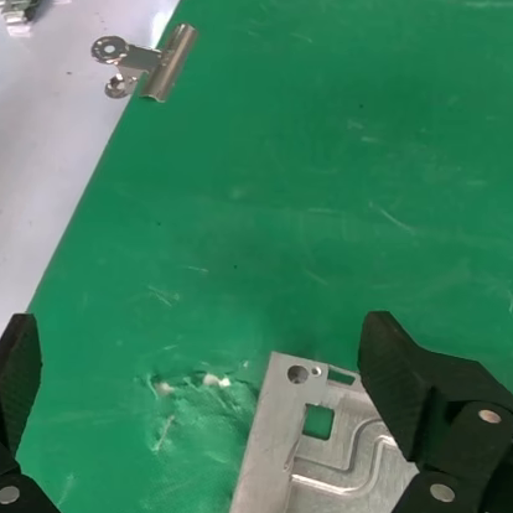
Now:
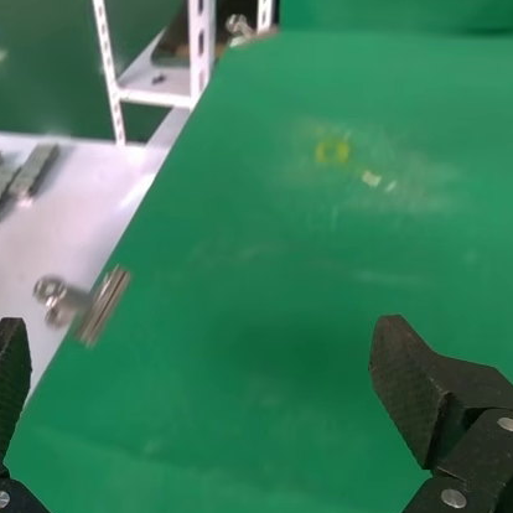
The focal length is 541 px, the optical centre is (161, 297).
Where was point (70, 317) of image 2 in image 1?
[134, 82]
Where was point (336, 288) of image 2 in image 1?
[444, 20]
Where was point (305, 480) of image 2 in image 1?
[414, 213]
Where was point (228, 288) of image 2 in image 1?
[313, 31]
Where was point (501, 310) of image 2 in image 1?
out of view
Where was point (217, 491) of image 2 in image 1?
[315, 229]
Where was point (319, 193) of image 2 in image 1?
out of view
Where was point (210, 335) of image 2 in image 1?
[295, 80]
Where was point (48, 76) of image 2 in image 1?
out of view
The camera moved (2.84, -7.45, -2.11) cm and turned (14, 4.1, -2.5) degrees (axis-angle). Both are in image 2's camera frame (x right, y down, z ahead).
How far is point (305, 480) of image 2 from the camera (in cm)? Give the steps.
In image 1: (414, 213)
Lens distortion: small
Without the rotation = (414, 213) rotated by (-14, -4.1, 2.5) degrees = (367, 356)
Shift in y = 356 - 480 = -124 px
Pixels from centre = 356 - 297 = 59 px
Depth = (focal length · move down - pixels from centre · move ahead) / shift = (541 · (-7.45) - 59 · (-2.11)) / (-124) = (-4030.45 - (-124.49)) / (-124) = -3905.96 / (-124) = 31.5 cm
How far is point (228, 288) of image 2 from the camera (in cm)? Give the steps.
In image 1: (313, 31)
Lens distortion: small
Without the rotation = (313, 31) rotated by (-14, -4.1, 2.5) degrees = (269, 188)
Shift in y = 188 - 288 = -100 px
Pixels from centre = 188 - 297 = -109 px
Depth = (focal length · move down - pixels from centre · move ahead) / shift = (541 · (-7.45) - (-109) · (-2.11)) / (-100) = (-4030.45 - 229.99) / (-100) = -4260.44 / (-100) = 42.6 cm
